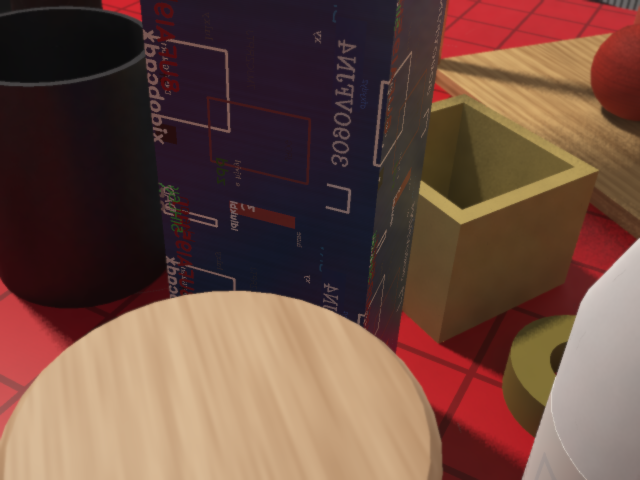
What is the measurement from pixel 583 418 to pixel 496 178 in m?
0.256

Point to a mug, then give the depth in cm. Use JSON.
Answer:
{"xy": [76, 158], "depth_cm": 30.7}

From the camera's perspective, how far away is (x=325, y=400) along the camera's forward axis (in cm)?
11.5

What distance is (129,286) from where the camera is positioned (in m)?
0.357

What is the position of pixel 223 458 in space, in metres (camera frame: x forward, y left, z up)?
(0.105, 0.014, -0.031)

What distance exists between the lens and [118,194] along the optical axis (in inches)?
12.87

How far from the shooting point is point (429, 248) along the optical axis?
326 millimetres

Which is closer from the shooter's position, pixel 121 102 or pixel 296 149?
pixel 296 149

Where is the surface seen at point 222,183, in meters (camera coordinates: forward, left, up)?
(0.215, 0.028, 0.016)

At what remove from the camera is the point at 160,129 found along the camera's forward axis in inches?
8.34

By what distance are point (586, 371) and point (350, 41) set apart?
9.1 centimetres

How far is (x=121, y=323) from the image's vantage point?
0.126 meters

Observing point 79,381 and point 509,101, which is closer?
point 79,381

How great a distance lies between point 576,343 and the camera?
0.492 feet

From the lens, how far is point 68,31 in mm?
358

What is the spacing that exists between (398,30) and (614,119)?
384mm

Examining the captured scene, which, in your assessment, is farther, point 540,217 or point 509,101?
point 509,101

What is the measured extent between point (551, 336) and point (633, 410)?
0.638ft
